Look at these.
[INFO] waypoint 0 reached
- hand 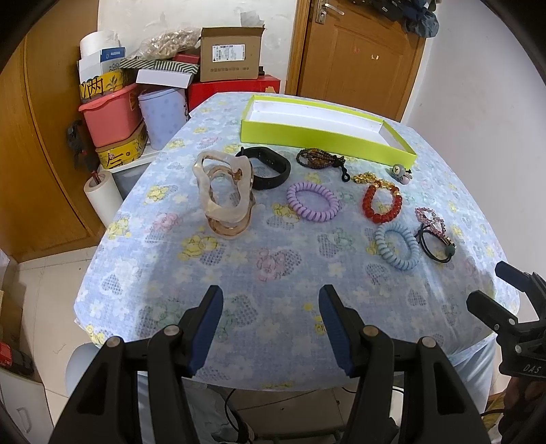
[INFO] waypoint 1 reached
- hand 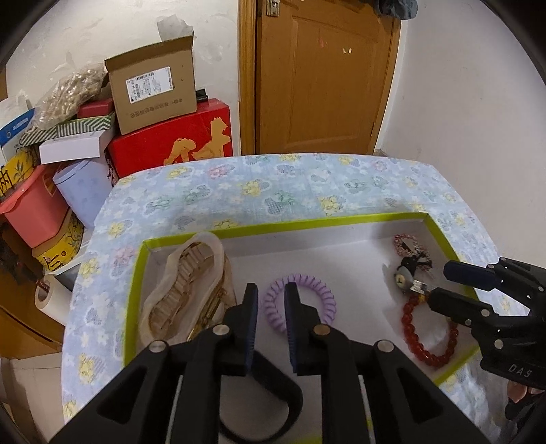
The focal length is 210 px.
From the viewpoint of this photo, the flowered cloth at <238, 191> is 24 centimeters away.
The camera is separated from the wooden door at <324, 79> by 72 centimeters.
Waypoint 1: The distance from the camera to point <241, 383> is 11 centimeters.
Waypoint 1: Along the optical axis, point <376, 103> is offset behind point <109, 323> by 81 centimeters.
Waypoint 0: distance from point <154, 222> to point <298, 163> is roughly 18 centimeters
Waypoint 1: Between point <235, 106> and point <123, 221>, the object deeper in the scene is point <235, 106>.
